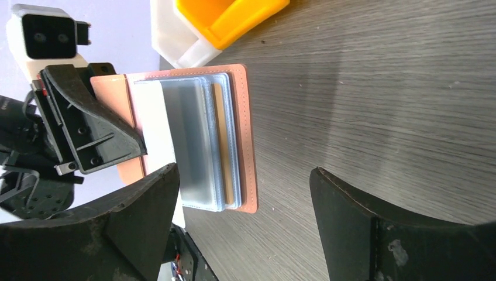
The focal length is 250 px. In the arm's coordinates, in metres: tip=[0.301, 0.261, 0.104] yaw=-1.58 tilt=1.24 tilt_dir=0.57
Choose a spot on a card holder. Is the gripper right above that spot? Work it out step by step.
Card holder: pixel (186, 92)
Going straight down, the gripper lands at: (341, 165)
Offset right in the image ≈ -0.025 m
Offset up in the image ≈ 0.048 m
Image right, in the arm's axes = (cos(yaw), sin(yaw)) = (cos(-1.58), sin(-1.58)) = (-0.009, -1.000)
Image up, in the arm's axes = (-sin(yaw), cos(yaw)) = (1.000, -0.009)
Move = offset right · image right + offset up · image up = -0.025 · (-0.009, -1.000) + 0.048 · (1.000, -0.009) = (0.048, 0.025) m
Goal = tip + move = (0.301, 0.261) + (0.048, 0.025) = (0.349, 0.286) m
Length of the move = √(0.048² + 0.025²) = 0.054 m
Lined up (within 0.02 m)? 0.054 ≥ 0.02, so no
